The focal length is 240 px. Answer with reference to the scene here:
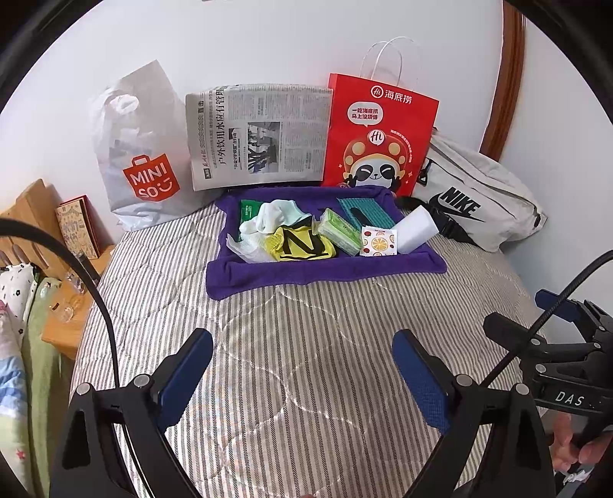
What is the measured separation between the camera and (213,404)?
0.216 metres

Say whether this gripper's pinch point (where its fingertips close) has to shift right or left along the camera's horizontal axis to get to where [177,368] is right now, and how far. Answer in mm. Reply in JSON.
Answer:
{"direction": "left", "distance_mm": 48}

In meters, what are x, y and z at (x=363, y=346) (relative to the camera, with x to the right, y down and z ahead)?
(0.077, 0.103, 0.283)

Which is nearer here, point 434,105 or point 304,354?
point 304,354

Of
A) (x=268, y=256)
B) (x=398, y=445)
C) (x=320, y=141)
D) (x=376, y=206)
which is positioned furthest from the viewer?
(x=376, y=206)

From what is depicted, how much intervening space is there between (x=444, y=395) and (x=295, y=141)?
0.451 metres

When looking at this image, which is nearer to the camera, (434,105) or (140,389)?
(140,389)

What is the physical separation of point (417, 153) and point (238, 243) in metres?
0.421

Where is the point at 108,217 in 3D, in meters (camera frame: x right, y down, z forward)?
(-0.601, -0.149, 0.531)

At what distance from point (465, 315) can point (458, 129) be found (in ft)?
1.791

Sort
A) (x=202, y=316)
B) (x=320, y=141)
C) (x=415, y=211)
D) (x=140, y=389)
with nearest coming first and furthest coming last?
(x=140, y=389) < (x=202, y=316) < (x=415, y=211) < (x=320, y=141)

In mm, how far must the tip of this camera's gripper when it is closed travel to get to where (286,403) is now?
152

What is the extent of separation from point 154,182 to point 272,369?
0.348 m

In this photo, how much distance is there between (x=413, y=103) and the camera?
354 millimetres

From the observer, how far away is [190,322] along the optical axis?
0.285 meters

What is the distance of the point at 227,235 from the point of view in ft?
1.139

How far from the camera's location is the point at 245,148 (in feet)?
1.305

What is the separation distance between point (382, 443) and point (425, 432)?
2.29 inches

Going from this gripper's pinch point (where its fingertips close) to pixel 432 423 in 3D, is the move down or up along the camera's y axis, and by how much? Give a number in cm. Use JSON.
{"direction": "down", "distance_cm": 2.3}

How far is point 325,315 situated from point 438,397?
0.818 ft

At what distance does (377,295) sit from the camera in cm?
33.8

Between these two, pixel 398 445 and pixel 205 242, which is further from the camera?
pixel 205 242

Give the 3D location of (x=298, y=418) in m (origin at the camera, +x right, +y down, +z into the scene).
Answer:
(-0.004, 0.166, 0.216)

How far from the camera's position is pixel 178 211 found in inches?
16.31

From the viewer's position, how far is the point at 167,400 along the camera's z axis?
0.063 metres

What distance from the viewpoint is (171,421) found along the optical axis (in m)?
0.061

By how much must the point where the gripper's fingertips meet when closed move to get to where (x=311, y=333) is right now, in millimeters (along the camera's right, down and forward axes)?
(11, 51, 161)
